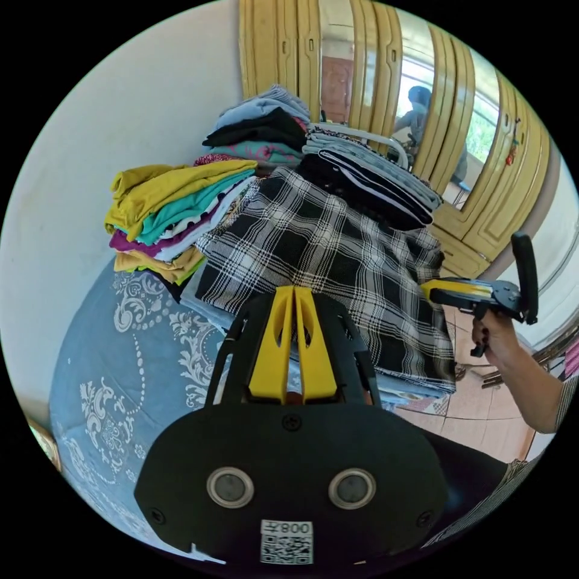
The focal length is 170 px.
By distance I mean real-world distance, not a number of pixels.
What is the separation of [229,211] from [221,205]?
0.85 inches

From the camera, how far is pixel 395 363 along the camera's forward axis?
168 millimetres

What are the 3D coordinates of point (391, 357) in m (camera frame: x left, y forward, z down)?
(-0.116, 0.171, 0.073)

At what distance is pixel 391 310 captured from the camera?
0.20m

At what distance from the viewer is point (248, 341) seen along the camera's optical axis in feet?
0.27

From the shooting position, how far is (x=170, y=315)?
1.095 ft

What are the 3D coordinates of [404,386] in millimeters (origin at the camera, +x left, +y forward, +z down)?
(-140, 165, 114)

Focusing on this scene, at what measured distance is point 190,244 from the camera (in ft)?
0.89

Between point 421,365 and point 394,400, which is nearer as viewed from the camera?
point 421,365

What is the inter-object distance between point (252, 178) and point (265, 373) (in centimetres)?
43.1

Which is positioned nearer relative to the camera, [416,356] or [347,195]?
[416,356]

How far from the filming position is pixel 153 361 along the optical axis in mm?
279

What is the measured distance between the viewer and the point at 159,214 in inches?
8.15

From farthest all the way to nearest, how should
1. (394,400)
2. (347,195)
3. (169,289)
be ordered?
(347,195), (169,289), (394,400)

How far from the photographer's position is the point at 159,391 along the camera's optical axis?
248 mm

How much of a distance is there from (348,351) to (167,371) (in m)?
0.37

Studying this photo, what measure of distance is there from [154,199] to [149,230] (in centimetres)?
5.3

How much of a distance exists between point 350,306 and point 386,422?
6.04 inches

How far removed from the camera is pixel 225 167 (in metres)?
0.28

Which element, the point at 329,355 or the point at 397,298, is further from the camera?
the point at 397,298

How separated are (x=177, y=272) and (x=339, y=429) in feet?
1.07

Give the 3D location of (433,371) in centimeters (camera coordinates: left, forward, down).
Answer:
(-19.7, 17.3, 10.7)

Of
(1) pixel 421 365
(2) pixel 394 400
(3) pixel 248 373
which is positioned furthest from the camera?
(2) pixel 394 400
